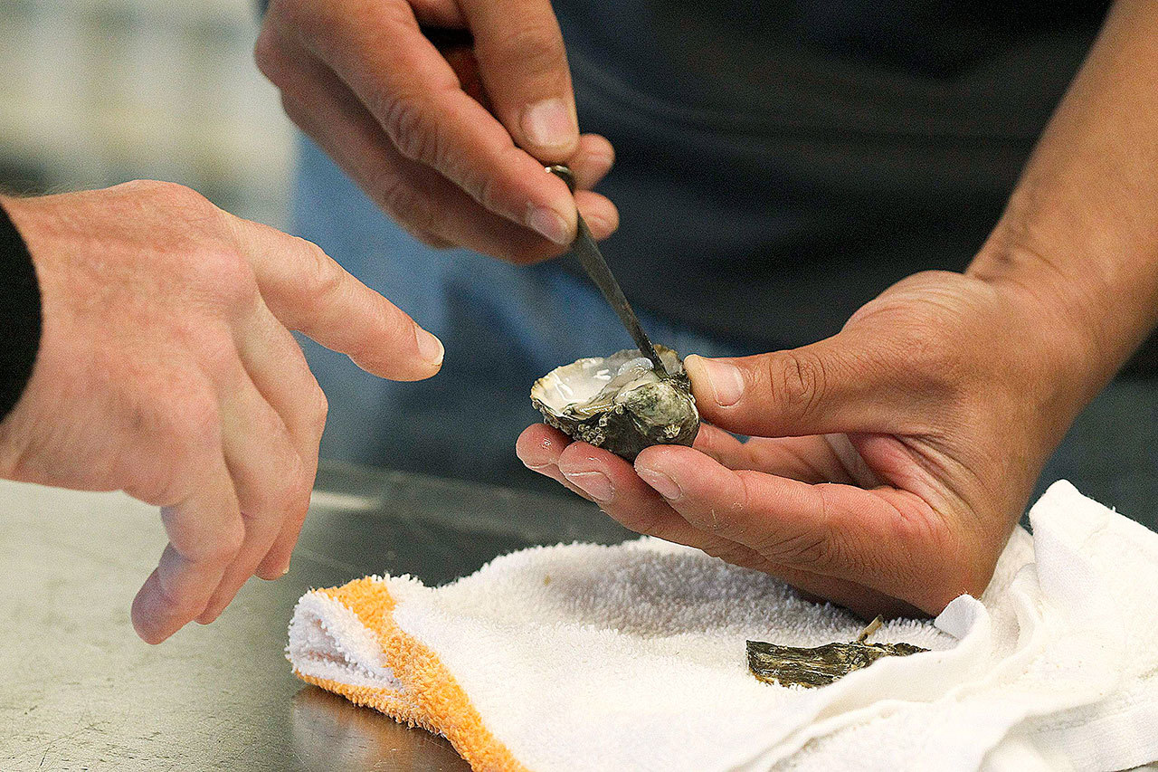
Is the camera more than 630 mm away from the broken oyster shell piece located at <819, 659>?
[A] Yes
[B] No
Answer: [B]
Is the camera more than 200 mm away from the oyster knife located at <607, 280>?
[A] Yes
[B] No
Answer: [A]
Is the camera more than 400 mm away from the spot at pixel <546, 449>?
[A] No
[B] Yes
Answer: [B]
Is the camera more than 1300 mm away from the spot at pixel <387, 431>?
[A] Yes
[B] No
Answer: [B]
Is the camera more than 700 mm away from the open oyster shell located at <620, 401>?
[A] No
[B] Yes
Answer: [A]
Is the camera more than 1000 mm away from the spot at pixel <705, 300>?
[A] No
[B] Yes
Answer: [A]
